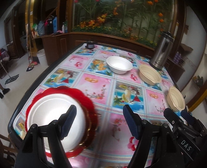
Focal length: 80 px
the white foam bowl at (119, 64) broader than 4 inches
yes

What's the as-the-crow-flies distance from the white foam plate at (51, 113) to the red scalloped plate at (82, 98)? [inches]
roughly 4.0 inches

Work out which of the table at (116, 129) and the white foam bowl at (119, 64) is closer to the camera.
the table

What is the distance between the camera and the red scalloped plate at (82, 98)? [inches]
roughly 8.6 inches

